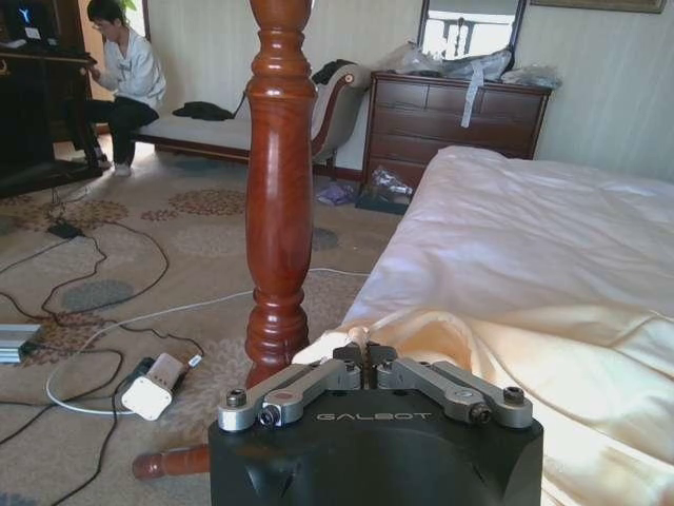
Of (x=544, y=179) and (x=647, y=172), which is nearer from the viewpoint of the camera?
(x=544, y=179)

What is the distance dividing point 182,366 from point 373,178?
2.176 meters

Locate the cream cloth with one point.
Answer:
(504, 358)

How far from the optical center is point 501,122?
275.2 cm

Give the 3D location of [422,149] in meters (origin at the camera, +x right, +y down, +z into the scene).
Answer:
(0.593, -0.776, 2.945)

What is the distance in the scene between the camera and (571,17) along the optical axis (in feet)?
9.269

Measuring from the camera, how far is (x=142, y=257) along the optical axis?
1.886 m

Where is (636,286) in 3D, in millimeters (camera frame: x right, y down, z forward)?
(392, 36, 543)

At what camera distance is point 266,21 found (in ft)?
1.567

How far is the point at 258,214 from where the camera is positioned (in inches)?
22.18

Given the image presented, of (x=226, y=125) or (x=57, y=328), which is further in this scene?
(x=226, y=125)

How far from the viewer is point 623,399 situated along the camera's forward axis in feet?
0.808

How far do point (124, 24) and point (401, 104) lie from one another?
2067 millimetres

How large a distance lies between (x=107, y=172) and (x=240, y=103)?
123.6 cm

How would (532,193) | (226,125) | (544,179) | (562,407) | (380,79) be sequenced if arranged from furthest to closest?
(226,125) → (380,79) → (544,179) → (532,193) → (562,407)

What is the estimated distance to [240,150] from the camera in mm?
3078

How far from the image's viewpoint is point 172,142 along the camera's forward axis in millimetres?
3191

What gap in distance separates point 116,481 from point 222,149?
2606 mm
